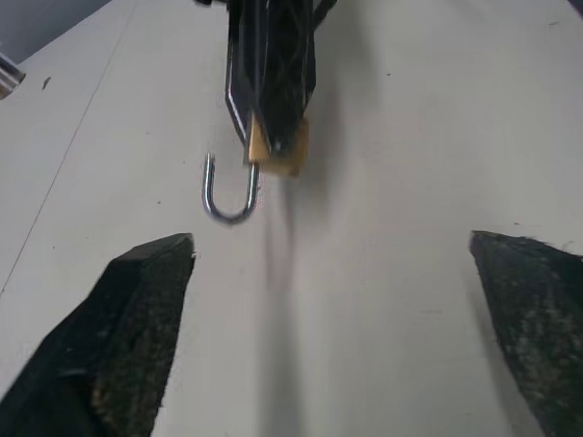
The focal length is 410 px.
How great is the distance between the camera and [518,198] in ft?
0.457

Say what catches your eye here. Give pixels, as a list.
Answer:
- thin silvery shackle [228,190]

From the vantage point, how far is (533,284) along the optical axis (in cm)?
7.5

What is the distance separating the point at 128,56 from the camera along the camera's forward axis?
42.3 cm

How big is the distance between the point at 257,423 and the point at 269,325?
0.120ft

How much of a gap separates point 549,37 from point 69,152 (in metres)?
0.372

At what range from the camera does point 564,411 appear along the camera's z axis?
66 millimetres

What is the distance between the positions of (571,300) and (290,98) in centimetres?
9.9

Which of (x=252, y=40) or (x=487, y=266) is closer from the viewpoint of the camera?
(x=487, y=266)

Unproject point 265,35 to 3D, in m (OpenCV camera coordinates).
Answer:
(-0.008, -0.060, 0.132)

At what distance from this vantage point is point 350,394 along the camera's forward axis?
0.450ft

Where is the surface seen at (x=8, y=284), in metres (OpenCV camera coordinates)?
(-0.210, 0.049, 0.305)

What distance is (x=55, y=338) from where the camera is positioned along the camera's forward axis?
0.062 meters

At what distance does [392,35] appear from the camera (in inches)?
8.66

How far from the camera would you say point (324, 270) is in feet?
0.550

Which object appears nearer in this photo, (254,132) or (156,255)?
(156,255)

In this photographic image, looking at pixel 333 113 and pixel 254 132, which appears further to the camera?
pixel 333 113

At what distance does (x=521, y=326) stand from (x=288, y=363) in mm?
96
